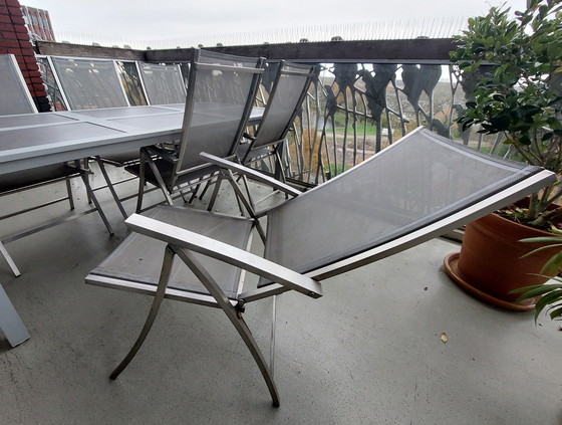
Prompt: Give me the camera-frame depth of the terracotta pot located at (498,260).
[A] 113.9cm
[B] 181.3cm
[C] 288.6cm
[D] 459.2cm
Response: A

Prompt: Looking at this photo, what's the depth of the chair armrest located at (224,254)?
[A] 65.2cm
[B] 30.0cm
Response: A

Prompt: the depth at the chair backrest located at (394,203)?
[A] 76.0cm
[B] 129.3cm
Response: A

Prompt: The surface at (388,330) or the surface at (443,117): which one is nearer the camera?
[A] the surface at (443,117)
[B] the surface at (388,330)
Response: B

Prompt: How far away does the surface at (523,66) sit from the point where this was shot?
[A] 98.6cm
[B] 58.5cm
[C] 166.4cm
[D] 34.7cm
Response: A

